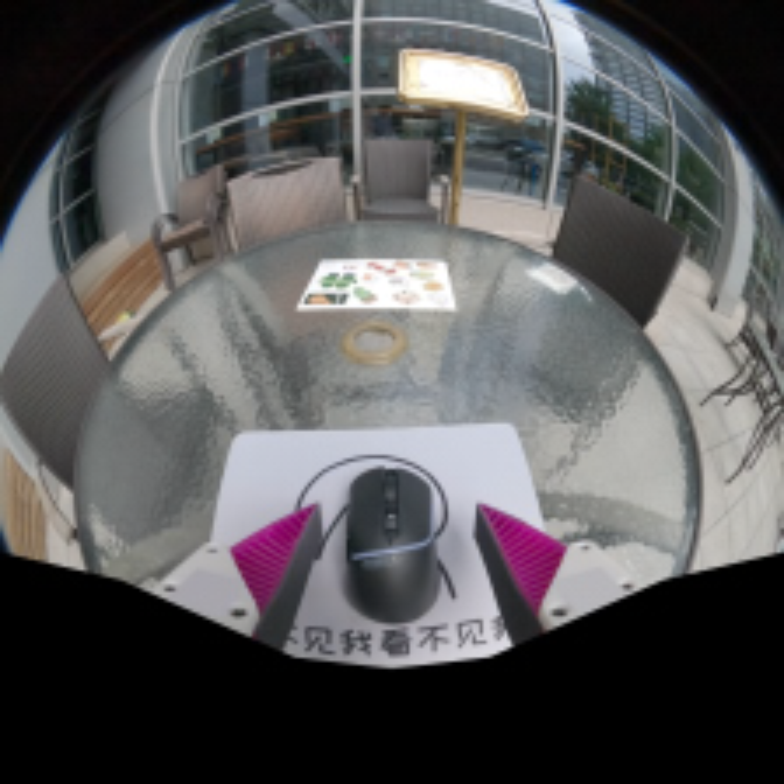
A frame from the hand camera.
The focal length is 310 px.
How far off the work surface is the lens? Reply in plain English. The camera is at 23.1 centimetres.
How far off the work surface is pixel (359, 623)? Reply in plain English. It's 0.0 centimetres up.
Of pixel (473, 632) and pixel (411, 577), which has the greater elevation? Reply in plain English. Pixel (411, 577) is higher.
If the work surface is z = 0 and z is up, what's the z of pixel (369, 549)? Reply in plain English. It's 4.3 centimetres up.
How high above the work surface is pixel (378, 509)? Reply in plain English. Its height is 3.7 centimetres.
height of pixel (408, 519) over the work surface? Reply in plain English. Its height is 3.9 centimetres.
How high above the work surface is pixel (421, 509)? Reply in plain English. It's 3.6 centimetres up.
